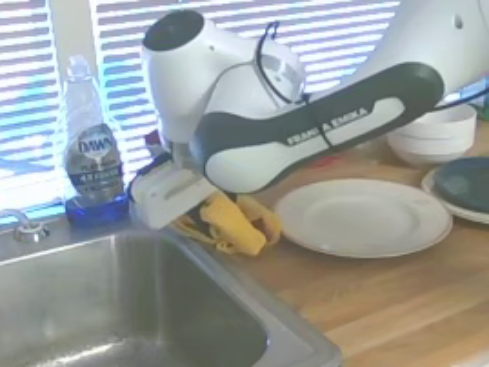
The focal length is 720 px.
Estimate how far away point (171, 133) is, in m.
0.824
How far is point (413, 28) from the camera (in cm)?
62.7
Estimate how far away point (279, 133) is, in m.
0.679
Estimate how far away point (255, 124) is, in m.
0.690
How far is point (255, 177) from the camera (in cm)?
71.5
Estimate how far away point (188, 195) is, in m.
0.909
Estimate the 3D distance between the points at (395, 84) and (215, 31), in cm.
21.8
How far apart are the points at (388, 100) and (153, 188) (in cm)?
33.1
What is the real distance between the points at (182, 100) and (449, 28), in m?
0.293
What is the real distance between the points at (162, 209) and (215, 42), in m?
0.239
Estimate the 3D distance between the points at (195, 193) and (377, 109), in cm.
33.2
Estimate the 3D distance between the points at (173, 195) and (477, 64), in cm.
40.6
